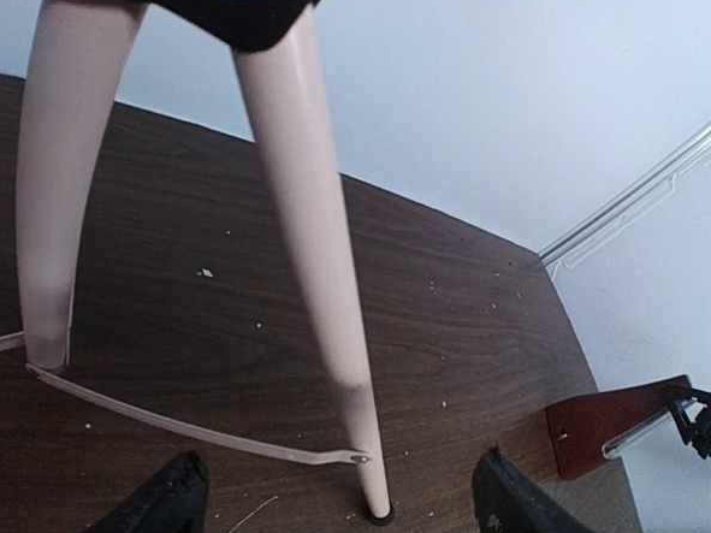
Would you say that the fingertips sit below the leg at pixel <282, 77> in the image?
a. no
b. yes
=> b
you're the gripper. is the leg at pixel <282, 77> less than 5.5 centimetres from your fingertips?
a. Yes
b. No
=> b
